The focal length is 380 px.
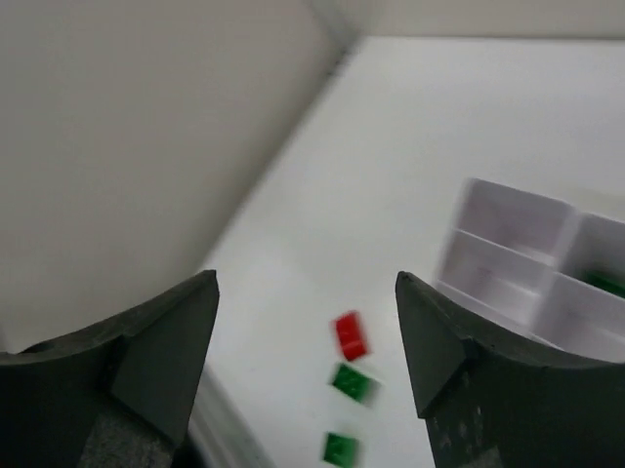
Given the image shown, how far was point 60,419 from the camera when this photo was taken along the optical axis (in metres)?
0.062

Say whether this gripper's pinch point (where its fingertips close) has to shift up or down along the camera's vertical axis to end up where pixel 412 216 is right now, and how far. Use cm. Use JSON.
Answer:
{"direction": "up", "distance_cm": 3.9}

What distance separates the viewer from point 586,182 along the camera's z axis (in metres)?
0.425

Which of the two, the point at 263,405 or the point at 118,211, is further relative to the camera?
the point at 118,211

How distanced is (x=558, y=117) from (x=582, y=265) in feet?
0.752

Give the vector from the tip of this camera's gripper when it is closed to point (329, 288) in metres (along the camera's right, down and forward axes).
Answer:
(0.018, 0.065, 0.417)

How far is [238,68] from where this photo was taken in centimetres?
73.2

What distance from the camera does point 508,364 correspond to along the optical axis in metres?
0.063

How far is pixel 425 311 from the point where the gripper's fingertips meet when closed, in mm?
54

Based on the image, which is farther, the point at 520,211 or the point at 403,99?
the point at 403,99

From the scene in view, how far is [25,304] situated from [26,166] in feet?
0.794

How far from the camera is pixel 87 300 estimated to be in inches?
28.06

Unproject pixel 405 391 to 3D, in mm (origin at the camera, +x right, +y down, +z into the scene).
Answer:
(98, 185, 440)

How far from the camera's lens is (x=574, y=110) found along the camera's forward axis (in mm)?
467

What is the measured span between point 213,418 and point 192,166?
453mm

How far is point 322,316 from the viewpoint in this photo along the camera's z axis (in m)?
0.552

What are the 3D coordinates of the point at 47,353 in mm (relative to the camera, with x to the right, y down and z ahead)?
(-51, 23, 71)

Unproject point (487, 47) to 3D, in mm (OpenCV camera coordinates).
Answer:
(260, -287, 591)

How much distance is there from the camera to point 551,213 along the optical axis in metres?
0.327

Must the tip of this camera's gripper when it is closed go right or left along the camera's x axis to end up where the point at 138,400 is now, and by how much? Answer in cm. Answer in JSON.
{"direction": "left", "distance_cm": 3.6}

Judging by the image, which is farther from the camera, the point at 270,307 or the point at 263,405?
the point at 270,307

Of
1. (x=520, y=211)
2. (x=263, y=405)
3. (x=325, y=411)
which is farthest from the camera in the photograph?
(x=263, y=405)

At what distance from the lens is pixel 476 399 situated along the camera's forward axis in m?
0.073

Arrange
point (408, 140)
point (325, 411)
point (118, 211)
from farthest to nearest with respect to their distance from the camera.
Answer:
point (118, 211) → point (408, 140) → point (325, 411)

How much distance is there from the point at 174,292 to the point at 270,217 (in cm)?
60.2

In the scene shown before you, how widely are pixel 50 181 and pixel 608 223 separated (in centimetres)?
73.6

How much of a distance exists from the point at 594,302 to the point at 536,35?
423mm
